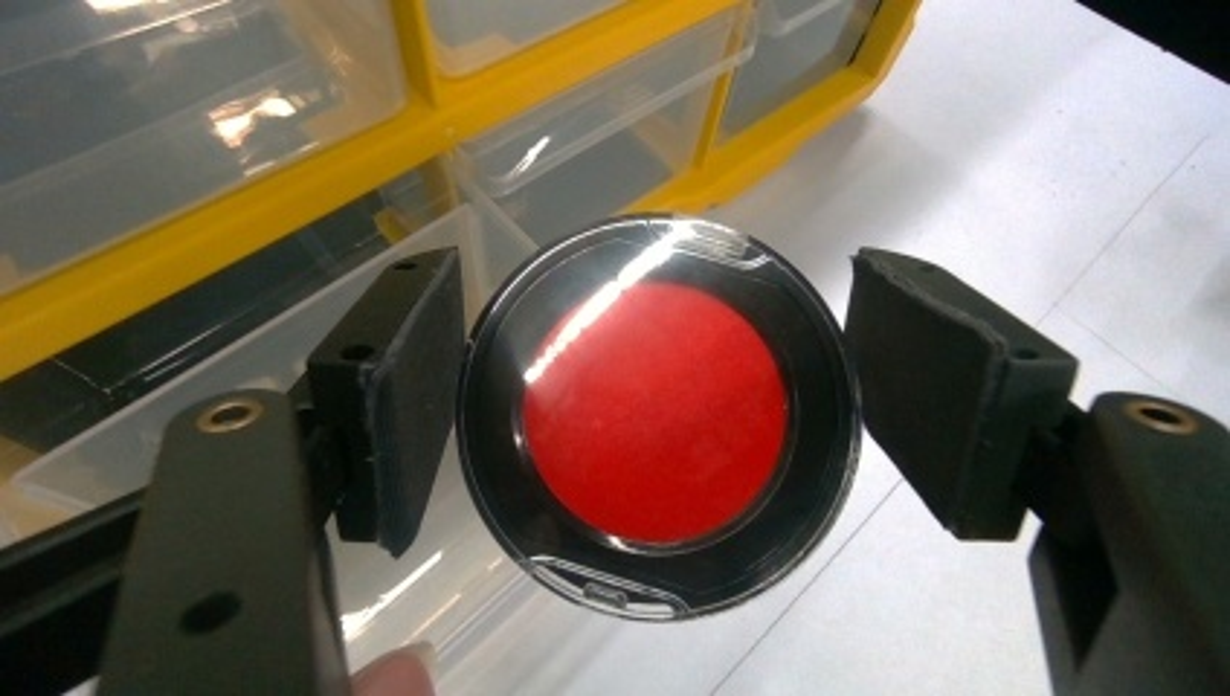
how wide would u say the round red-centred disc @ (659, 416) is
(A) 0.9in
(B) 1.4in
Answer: (B)
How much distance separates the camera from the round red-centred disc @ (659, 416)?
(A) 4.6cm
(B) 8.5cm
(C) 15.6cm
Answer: (B)
